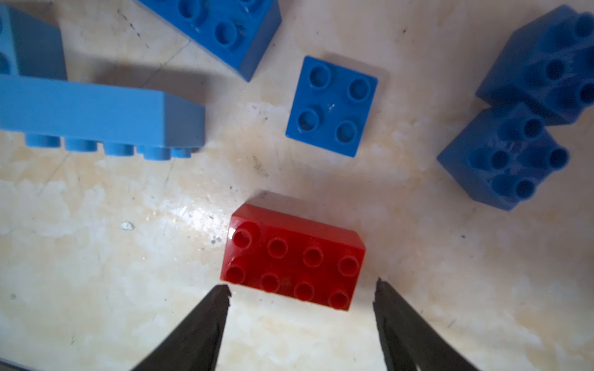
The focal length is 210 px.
For alignment with the small blue lego @ (335, 93), the direction of travel is right.
Along its own axes, the gripper should go toward the red lego brick by 3 millimeters left and 19 millimeters up.
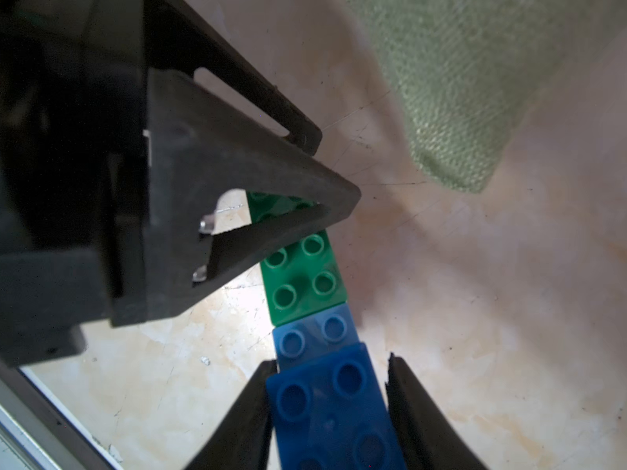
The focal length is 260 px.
For alignment with the green block @ (304, 288), the direction of travel is left.
